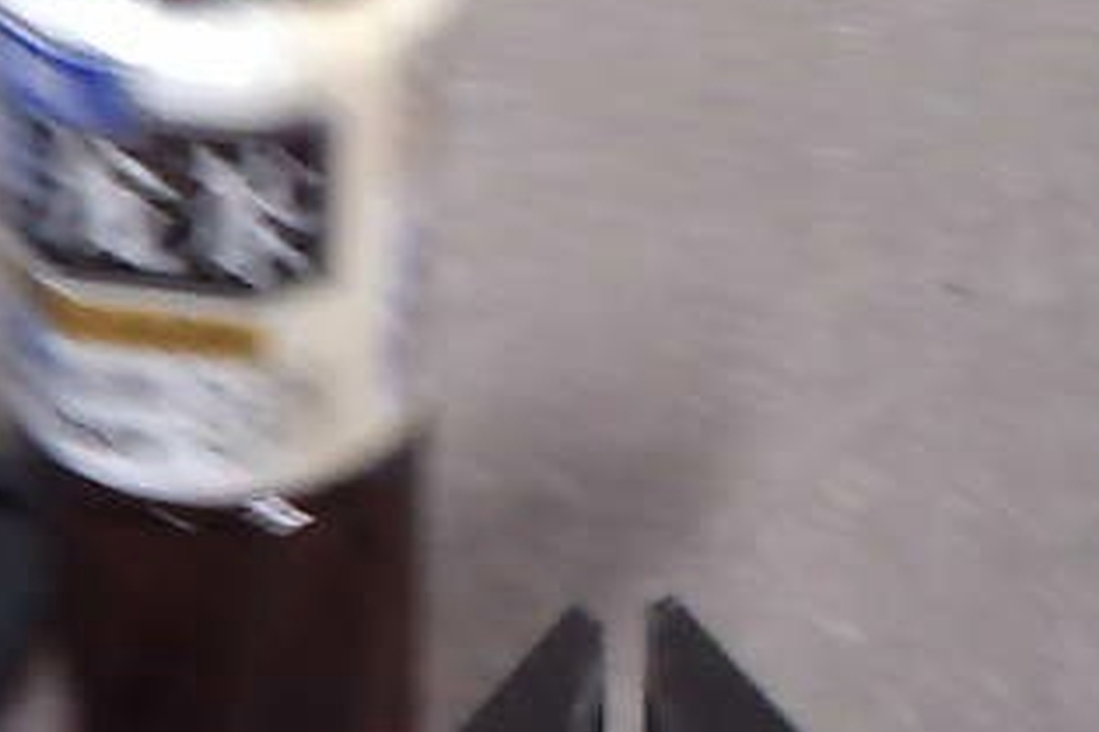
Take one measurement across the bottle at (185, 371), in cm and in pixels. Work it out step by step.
True span ≈ 5.7 cm
Opposite edges: (10, 363), (419, 383)
Span in pixels = √((419 − 10)² + (383 − 363)²) = 409 px
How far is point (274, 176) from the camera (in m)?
0.196
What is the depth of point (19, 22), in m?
0.191
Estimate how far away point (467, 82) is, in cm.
55.8
